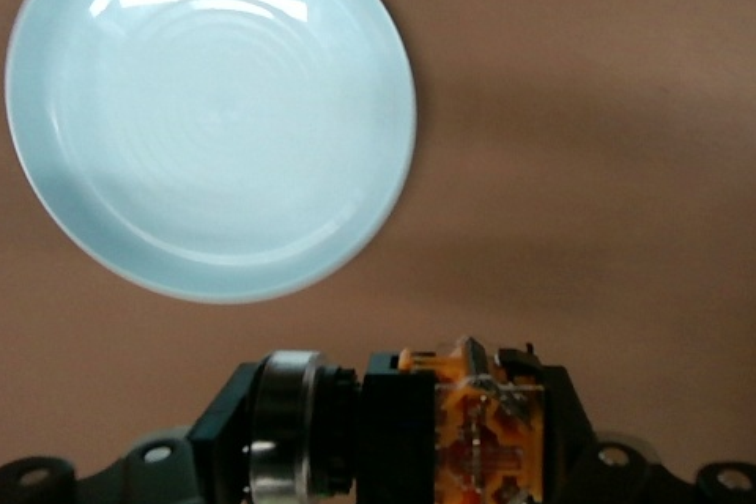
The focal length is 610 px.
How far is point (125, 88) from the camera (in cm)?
29.0
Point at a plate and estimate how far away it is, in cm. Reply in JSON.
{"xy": [208, 85], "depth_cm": 29.3}
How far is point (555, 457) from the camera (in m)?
0.126
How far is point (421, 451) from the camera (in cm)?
12.7
